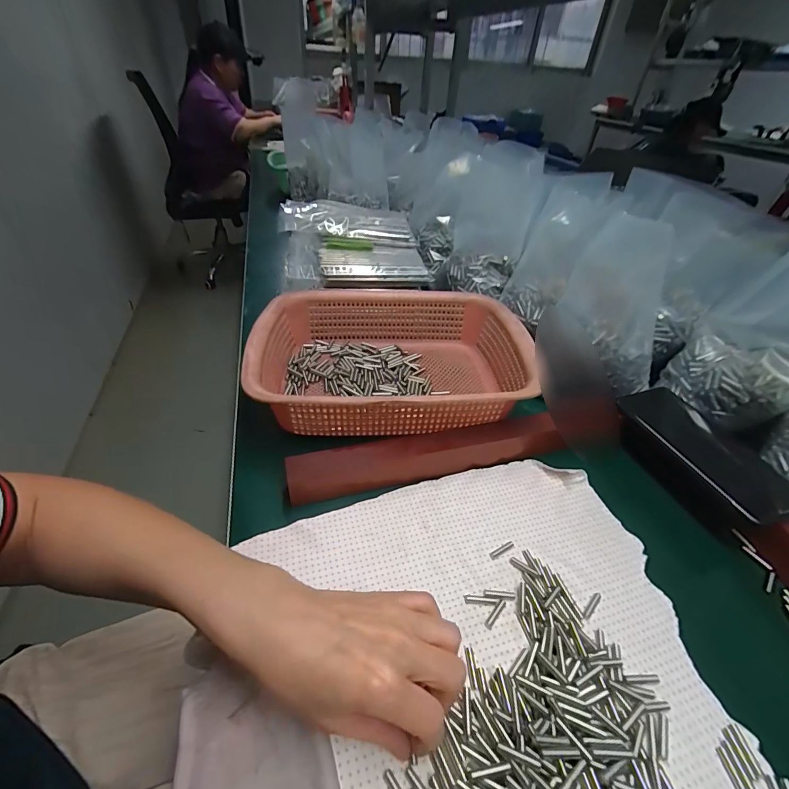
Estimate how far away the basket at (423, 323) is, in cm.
45.0
